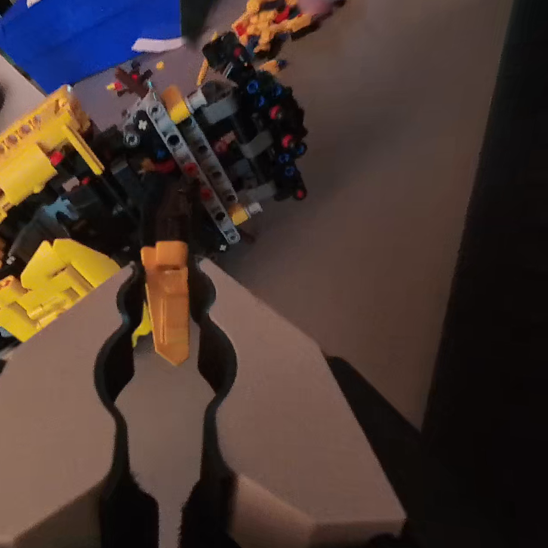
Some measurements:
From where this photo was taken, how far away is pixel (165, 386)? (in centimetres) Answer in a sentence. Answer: Relative to the camera, pixel (165, 386) sits at a depth of 23.5 cm.
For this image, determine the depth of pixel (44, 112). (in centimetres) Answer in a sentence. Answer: Looking through the camera, pixel (44, 112) is about 19.8 cm away.
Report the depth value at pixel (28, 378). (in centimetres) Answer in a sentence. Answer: Pixel (28, 378) appears at a camera distance of 8.0 cm.
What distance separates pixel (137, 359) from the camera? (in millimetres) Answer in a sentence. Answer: Pixel (137, 359) lies at roughly 255 mm from the camera.
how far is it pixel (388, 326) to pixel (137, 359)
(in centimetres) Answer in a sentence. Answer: The distance from pixel (388, 326) to pixel (137, 359) is 13.1 cm.
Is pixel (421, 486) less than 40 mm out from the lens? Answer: No
